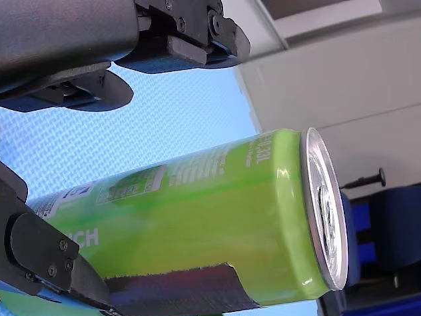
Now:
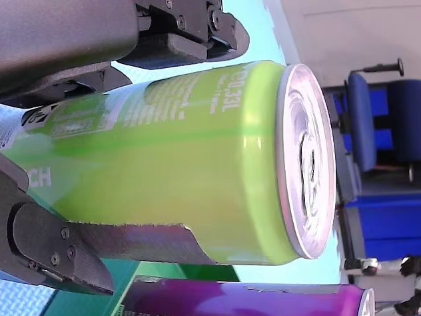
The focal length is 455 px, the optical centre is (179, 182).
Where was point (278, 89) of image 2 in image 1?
[300, 143]
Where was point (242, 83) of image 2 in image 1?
[270, 142]
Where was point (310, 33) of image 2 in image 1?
hidden
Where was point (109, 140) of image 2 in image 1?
[156, 198]
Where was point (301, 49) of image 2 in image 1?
hidden
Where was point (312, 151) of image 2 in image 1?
[327, 202]
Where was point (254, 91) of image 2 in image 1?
[280, 147]
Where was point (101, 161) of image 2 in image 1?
[149, 217]
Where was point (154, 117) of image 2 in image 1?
[197, 175]
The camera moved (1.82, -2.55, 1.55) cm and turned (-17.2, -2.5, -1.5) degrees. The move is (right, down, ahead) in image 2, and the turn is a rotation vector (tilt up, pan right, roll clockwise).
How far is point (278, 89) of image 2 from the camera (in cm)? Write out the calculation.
In image 1: (300, 143)
Lens distortion: too large to triangulate
Depth by eye ≈ 10.4 cm
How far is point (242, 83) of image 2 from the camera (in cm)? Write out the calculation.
In image 1: (270, 142)
Lens distortion: small
Without the rotation = (270, 142) rotated by (17.2, 2.5, 1.5) degrees = (302, -2)
Disparity in y = -2 - 83 = -85 px
Pixels from centre = -2 - 182 = -184 px
Depth = (focal length × move down - pixels from centre × move ahead) / disparity = (455 × (-2.55) - (-184) × 1.55) / (-85) = (-1160.25 - (-285.2)) / (-85) = -875.05 / (-85) = 10.3 cm
